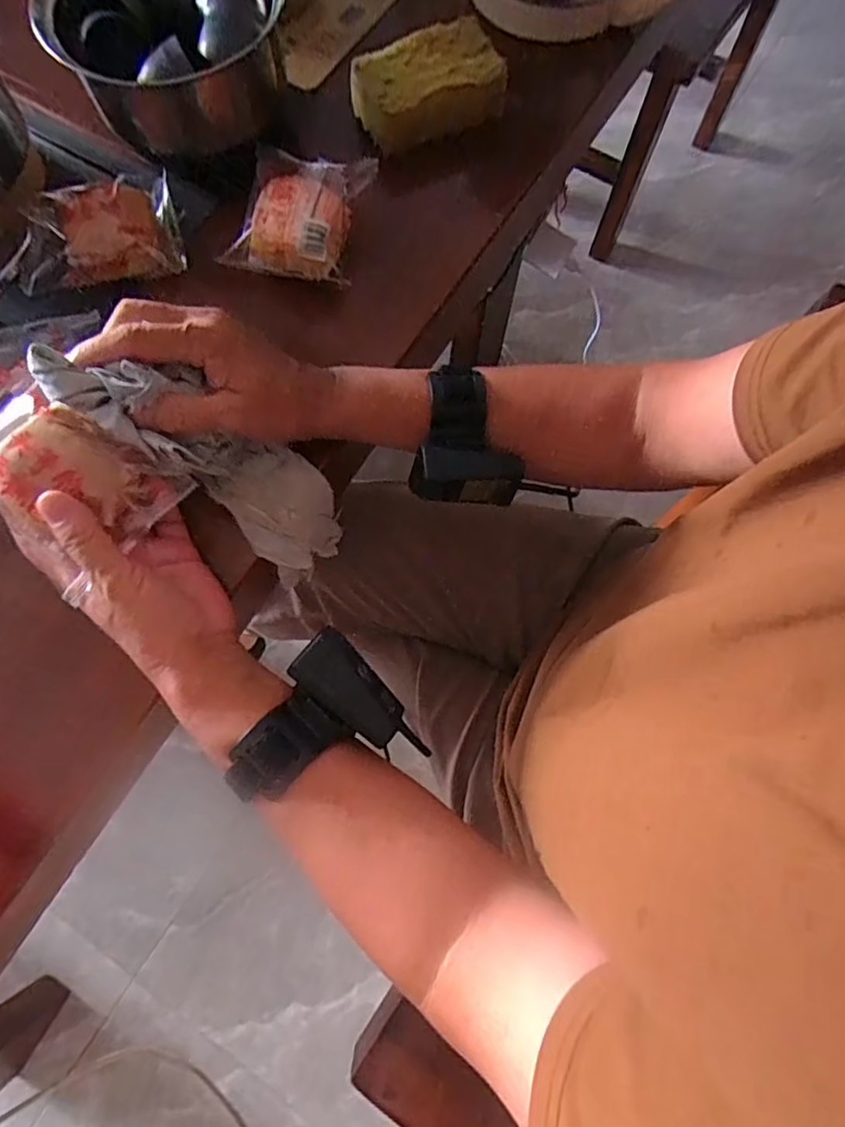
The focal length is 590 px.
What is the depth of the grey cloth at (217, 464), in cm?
36.9
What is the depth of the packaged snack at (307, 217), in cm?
42.4
